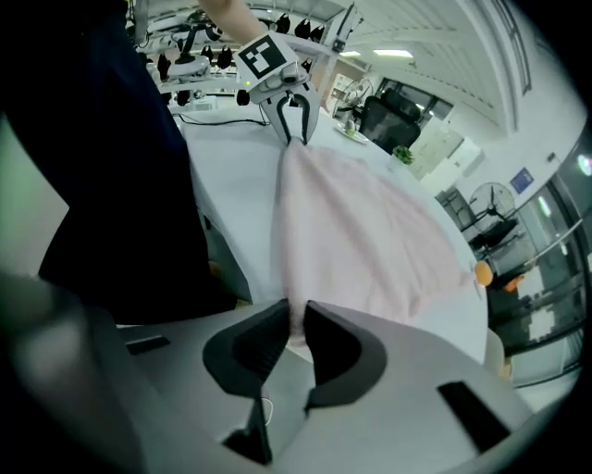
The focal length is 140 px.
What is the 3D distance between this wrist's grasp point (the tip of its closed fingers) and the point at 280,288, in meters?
0.020

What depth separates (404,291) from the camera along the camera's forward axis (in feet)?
0.487

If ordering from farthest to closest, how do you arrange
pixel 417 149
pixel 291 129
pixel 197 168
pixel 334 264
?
1. pixel 417 149
2. pixel 291 129
3. pixel 197 168
4. pixel 334 264

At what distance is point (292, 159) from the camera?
0.674ft

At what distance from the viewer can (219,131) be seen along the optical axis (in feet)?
0.786

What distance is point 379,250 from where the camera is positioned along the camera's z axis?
0.523 ft

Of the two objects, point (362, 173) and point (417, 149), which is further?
point (417, 149)

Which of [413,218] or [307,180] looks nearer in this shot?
[307,180]

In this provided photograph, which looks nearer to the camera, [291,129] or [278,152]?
[278,152]

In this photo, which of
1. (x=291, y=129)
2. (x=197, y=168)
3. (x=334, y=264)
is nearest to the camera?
(x=334, y=264)

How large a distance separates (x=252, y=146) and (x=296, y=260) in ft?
0.757

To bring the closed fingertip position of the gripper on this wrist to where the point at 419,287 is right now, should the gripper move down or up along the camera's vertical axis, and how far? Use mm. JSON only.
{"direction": "down", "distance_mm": 24}

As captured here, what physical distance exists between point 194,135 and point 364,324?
1.284 feet

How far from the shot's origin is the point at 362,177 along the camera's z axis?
247 millimetres

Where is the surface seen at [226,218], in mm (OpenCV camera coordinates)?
(-79, -17, 143)

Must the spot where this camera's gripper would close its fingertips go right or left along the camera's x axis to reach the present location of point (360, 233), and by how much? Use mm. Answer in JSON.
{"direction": "right", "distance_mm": 83}

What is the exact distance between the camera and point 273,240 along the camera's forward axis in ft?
0.478

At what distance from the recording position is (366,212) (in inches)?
7.54

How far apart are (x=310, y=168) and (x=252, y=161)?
3.77 inches

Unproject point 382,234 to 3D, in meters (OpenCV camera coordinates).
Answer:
(0.119, 0.000, 0.179)

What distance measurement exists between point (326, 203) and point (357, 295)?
118 millimetres

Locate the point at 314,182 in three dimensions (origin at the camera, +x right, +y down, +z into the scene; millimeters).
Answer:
(25, -75, 194)

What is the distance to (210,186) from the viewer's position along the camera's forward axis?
0.160m

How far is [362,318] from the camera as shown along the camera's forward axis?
7.1cm

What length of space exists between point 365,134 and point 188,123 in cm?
115.3

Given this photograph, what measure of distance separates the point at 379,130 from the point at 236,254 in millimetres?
1294

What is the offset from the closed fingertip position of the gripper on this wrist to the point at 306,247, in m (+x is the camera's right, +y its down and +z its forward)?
(0.016, -0.040, 0.035)
